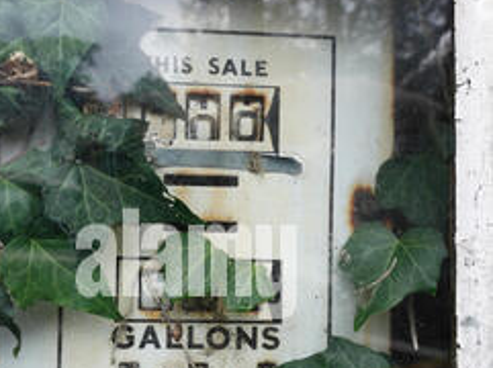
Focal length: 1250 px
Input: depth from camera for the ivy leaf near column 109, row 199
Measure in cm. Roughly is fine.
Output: 69 cm
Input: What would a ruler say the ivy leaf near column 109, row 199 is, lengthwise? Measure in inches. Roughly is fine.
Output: 3 in
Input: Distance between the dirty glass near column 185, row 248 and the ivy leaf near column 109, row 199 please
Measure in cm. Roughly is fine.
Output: 5 cm
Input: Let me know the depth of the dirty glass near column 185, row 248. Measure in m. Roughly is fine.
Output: 0.70 m
